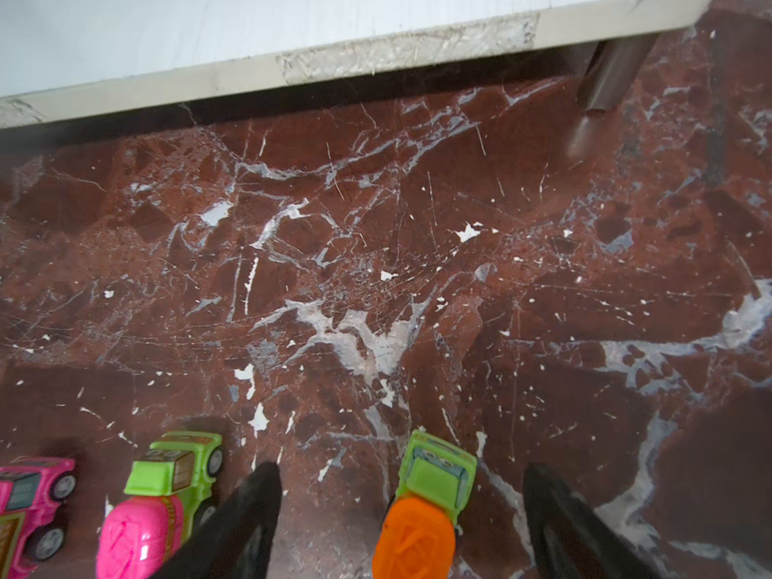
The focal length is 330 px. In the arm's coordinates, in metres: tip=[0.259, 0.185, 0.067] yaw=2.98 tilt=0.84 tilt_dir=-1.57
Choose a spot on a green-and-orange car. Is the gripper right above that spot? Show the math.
Green-and-orange car: at (151, 523)
Spot straight below the gripper: (409, 465)
Error right in the image ≈ -0.103 m
Error up in the image ≈ -0.021 m
Image right, in the arm's axes = (cos(yaw), sin(yaw)) = (cos(2.98), sin(2.98)) = (-0.987, 0.161)
Image up, in the arm's axes = (-sin(yaw), cos(yaw)) = (-0.161, -0.987)
Move = error right × image right + error up × image up = -0.103 × (-0.987, 0.161) + (-0.021) × (-0.161, -0.987) = (0.105, 0.004) m
Target = tip + move = (0.259, 0.185) + (0.105, 0.004) = (0.364, 0.189) m
Distance to move = √(0.105² + 0.004²) = 0.105 m
Lined up (within 0.02 m)? 0.105 ≥ 0.02, so no
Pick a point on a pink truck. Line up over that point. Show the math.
Pink truck: at (19, 545)
Spot straight below the gripper: (409, 465)
Error right in the image ≈ -0.180 m
Error up in the image ≈ -0.034 m
Image right, in the arm's axes = (cos(yaw), sin(yaw)) = (cos(2.98), sin(2.98)) = (-0.987, 0.161)
Image up, in the arm's axes = (-sin(yaw), cos(yaw)) = (-0.161, -0.987)
Move = error right × image right + error up × image up = -0.180 × (-0.987, 0.161) + (-0.034) × (-0.161, -0.987) = (0.183, 0.005) m
Target = tip + move = (0.259, 0.185) + (0.183, 0.005) = (0.442, 0.190) m
Distance to move = √(0.183² + 0.005²) = 0.183 m
Already lined up (within 0.02 m)? 0.183 ≥ 0.02, so no
